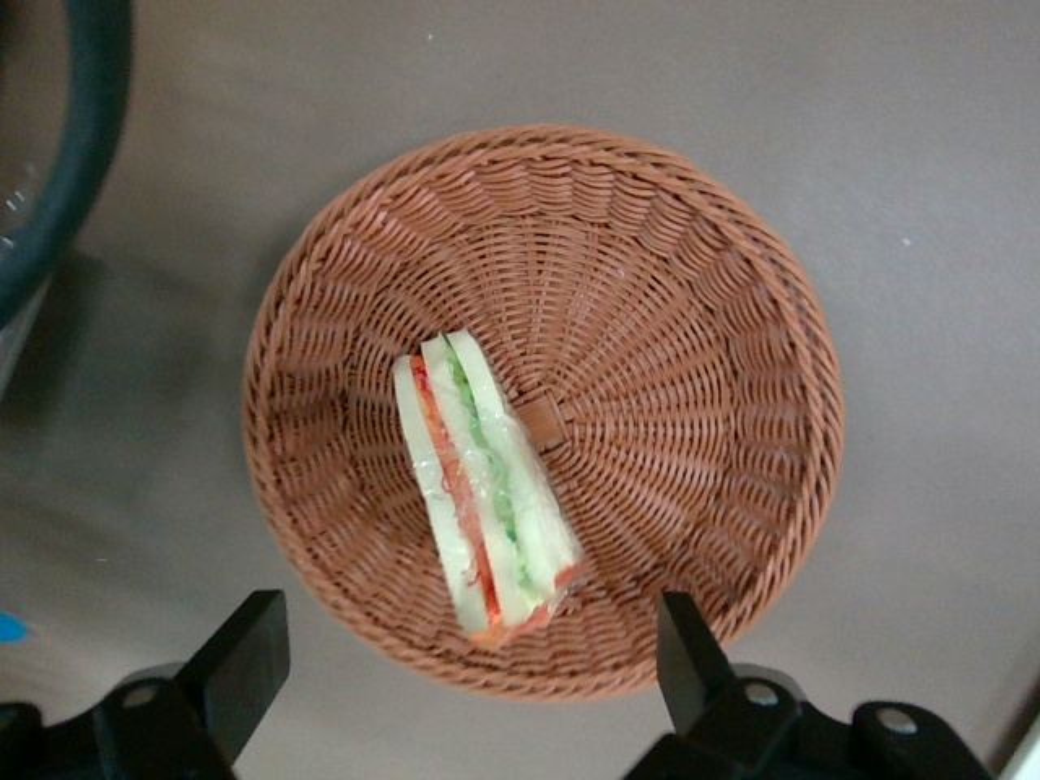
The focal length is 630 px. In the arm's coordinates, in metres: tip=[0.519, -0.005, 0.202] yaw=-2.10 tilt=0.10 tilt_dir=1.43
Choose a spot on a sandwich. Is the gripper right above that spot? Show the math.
Sandwich: pixel (486, 501)
Going straight down, the gripper lands at: (519, 460)
Gap right in the image ≈ -0.013 m
Gap up in the image ≈ -0.013 m
Image right, in the arm's axes = (cos(yaw), sin(yaw)) = (cos(-2.10), sin(-2.10)) = (-0.505, -0.863)
Image up, in the arm's axes = (-sin(yaw), cos(yaw)) = (0.863, -0.505)
Move = gap right × image right + gap up × image up = -0.013 × (-0.505, -0.863) + (-0.013) × (0.863, -0.505) = (-0.005, 0.018) m
Target = tip + move = (0.519, -0.005) + (-0.005, 0.018) = (0.514, 0.013) m
Length of the move = √((-0.005)² + 0.018²) = 0.019 m
Lined up (within 0.02 m)? 0.019 < 0.02, so yes
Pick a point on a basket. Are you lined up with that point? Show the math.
Basket: pixel (699, 294)
Going straight down, the gripper lands at: (519, 460)
Gap right in the image ≈ 0.088 m
Gap up in the image ≈ 0.070 m
Image right, in the arm's axes = (cos(yaw), sin(yaw)) = (cos(-2.10), sin(-2.10)) = (-0.505, -0.863)
Image up, in the arm's axes = (-sin(yaw), cos(yaw)) = (0.863, -0.505)
Move = gap right × image right + gap up × image up = 0.088 × (-0.505, -0.863) + 0.070 × (0.863, -0.505) = (0.016, -0.111) m
Target = tip + move = (0.519, -0.005) + (0.016, -0.111) = (0.535, -0.116) m
Length of the move = √(0.016² + (-0.111)²) = 0.112 m
Lined up (within 0.02 m)? 0.112 ≥ 0.02, so no
